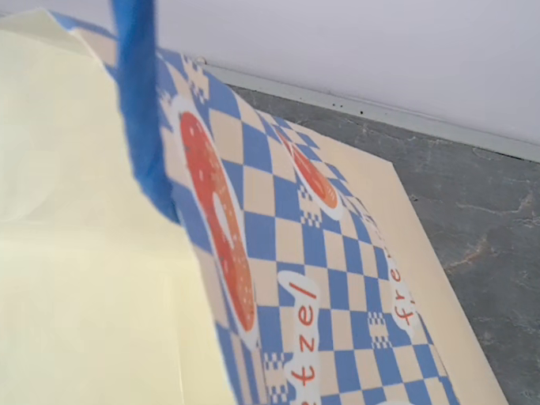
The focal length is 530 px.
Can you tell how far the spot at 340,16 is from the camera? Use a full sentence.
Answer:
The picture puts the spot at 340,16 at a depth of 520 mm.
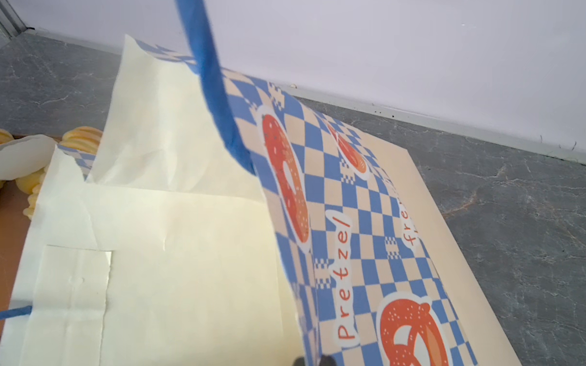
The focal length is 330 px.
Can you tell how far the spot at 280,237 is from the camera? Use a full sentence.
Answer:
The picture puts the spot at 280,237 at a depth of 88 mm.
